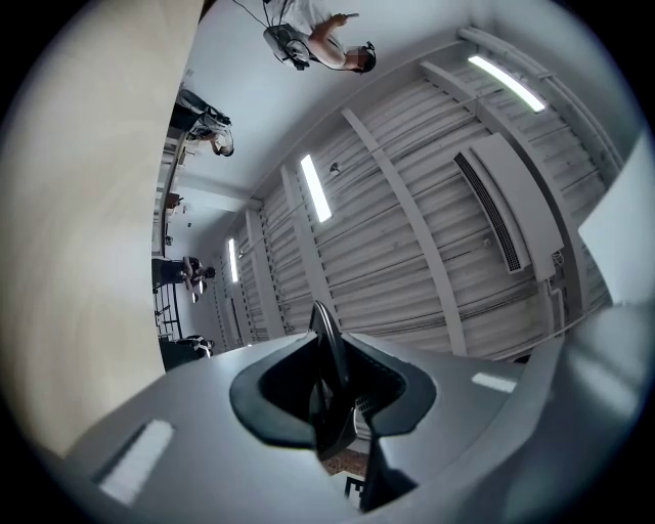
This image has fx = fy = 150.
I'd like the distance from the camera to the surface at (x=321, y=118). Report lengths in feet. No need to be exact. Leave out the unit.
8

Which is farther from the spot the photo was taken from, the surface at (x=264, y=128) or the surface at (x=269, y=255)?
surface at (x=269, y=255)

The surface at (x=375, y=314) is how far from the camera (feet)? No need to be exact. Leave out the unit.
7

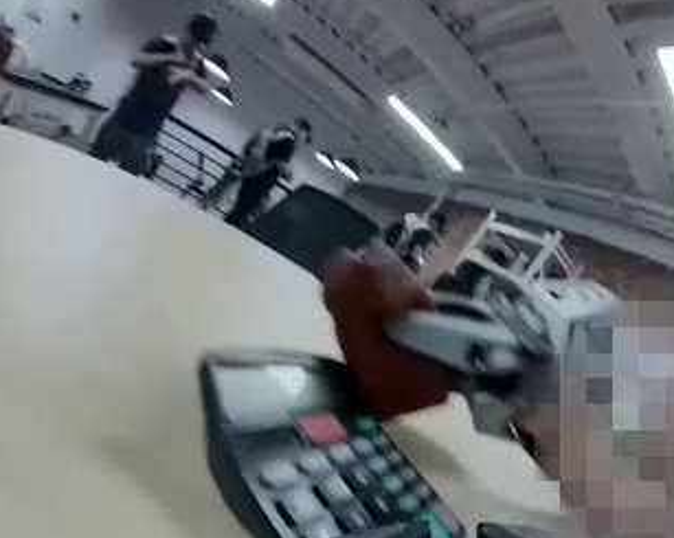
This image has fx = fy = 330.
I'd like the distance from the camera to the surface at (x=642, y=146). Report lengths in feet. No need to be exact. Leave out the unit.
6

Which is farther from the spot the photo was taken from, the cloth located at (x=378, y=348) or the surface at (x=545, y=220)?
surface at (x=545, y=220)

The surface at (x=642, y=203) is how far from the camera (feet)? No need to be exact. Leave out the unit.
7

